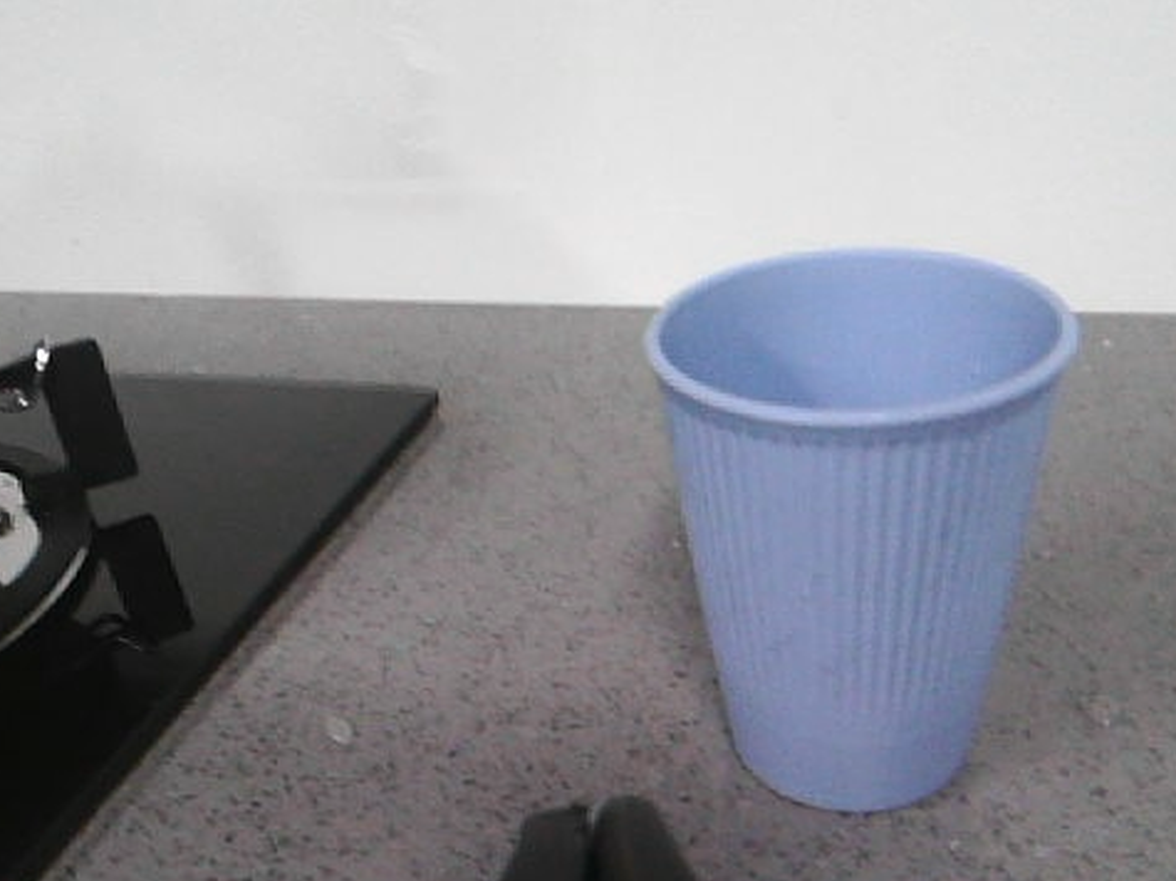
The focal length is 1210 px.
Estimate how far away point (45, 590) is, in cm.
36.1
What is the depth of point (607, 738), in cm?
30.3
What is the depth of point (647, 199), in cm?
51.2
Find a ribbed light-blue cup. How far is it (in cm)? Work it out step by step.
Location: (855, 392)
Opposite edges: (750, 765), (885, 250)
Span in the image = √((885 − 750)² + (765 − 250)²) = 532 px
Real span ≈ 11.9 cm
Depth = focal length × real span / span in the image = 1210 × 11.9 / 532 = 27.1 cm
